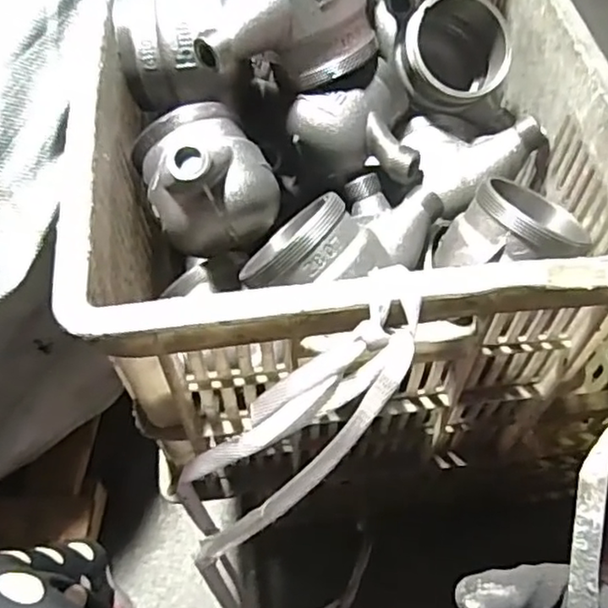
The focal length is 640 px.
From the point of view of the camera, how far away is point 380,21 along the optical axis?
0.485 metres

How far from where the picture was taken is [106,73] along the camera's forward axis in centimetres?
39.9

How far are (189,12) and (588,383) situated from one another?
73.1cm

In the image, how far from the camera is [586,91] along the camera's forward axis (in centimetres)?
40.1

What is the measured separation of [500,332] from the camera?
1.209 ft

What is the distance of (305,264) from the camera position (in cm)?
36.3

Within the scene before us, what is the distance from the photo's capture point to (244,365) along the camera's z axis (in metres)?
0.363

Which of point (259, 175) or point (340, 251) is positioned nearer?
point (340, 251)

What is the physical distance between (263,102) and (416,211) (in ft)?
0.518

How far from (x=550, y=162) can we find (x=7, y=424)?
52.3 cm

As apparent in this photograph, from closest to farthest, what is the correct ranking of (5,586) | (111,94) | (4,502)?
(5,586) → (111,94) → (4,502)

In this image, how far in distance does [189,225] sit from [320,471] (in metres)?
0.193

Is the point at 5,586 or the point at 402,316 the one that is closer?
the point at 402,316

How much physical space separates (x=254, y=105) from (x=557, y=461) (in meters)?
0.516

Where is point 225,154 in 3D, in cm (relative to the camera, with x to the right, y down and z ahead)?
(-4.8, -9.3, 40.1)

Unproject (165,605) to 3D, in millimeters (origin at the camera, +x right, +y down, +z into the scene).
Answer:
(-162, 356, 757)

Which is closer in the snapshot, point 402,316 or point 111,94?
point 402,316

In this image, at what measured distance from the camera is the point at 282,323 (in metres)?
0.311

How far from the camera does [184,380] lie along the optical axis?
0.362 meters

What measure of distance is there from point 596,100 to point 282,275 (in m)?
0.228

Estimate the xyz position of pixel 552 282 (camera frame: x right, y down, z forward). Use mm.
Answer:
(123, -11, 306)

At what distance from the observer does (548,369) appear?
416 millimetres

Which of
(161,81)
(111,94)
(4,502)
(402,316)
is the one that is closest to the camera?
(402,316)
